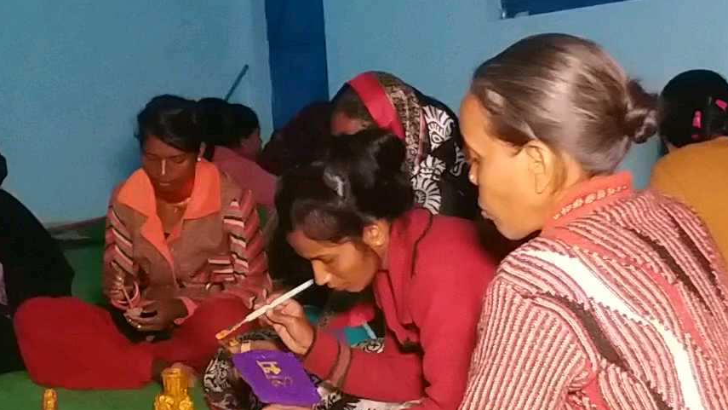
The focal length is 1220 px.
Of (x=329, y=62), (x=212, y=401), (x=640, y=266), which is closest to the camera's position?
(x=640, y=266)

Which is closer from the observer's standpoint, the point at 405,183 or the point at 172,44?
the point at 405,183

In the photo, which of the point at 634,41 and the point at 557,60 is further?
the point at 634,41

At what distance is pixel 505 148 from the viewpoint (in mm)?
1377

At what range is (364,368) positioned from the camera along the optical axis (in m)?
2.50

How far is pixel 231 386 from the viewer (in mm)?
3083

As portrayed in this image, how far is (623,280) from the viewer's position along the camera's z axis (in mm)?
1265

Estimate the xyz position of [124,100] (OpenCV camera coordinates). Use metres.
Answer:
(-1.48, -0.64, 7.69)

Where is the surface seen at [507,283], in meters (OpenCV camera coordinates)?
(0.15, 0.08, 1.28)

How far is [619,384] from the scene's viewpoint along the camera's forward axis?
1.25m

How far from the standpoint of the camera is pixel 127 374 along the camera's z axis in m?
3.64

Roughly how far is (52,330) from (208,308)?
515 millimetres

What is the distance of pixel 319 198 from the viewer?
2322mm

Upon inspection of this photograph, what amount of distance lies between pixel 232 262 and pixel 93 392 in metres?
0.56

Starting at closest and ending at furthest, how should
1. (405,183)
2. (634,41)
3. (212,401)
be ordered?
(405,183), (212,401), (634,41)

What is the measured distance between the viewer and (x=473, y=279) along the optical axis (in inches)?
84.7

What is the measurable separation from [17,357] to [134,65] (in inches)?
158

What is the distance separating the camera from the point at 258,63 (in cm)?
788

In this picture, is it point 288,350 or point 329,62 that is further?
point 329,62

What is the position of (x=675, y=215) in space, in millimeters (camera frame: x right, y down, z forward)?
(361, 12, 1393)

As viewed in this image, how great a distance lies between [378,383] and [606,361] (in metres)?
1.28

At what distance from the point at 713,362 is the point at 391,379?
4.11 ft

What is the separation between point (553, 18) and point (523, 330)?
4400mm
